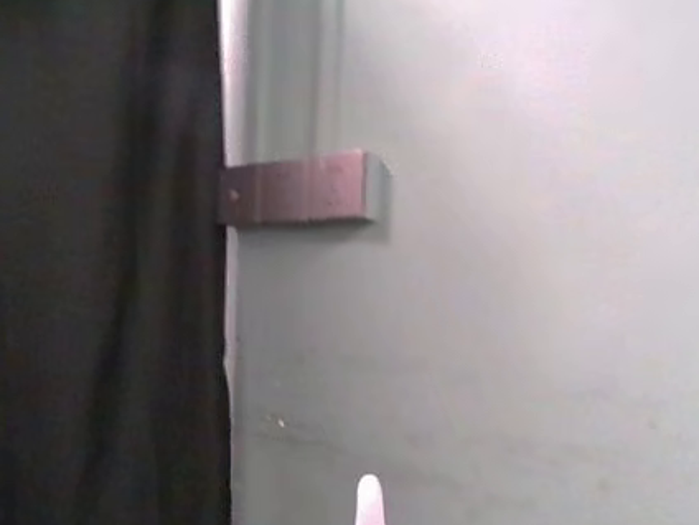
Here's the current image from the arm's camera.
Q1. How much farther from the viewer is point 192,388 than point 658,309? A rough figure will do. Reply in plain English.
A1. Along the depth axis, point 192,388 lies beyond point 658,309 by 29 cm.

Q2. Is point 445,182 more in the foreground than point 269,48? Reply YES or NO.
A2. YES

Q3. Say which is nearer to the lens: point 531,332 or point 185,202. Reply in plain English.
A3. Looking at point 531,332 and point 185,202, what sits nearer the lens is point 531,332.

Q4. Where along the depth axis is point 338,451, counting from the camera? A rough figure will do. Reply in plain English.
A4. Relative to the camera, point 338,451 sits at a depth of 90 cm.

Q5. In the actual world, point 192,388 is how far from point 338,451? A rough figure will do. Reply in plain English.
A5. Taking depth into account, point 192,388 and point 338,451 are 25 cm apart.

